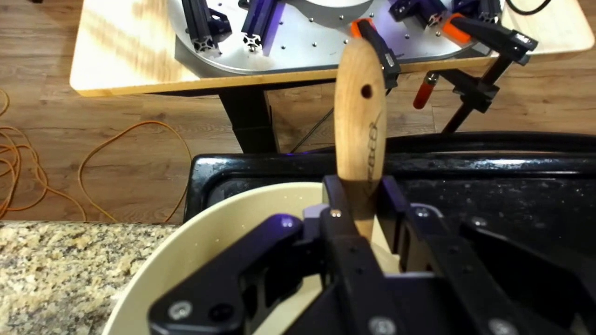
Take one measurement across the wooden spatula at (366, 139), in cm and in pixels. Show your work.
Physical span ≈ 2.3 cm
Edges: (335, 139), (385, 139)
Span in pixels = 385 − 335 = 50 px
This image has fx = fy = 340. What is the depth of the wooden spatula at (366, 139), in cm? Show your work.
Depth = focal length × physical span / span in pixels = 340 × 2.3 / 50 = 15.6 cm
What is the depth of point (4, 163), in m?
1.385
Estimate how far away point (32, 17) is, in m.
1.665
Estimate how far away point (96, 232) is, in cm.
39.7
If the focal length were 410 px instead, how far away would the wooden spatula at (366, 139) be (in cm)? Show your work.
Depth = focal length × physical span / span in pixels = 410 × 2.3 / 50 = 18.9 cm
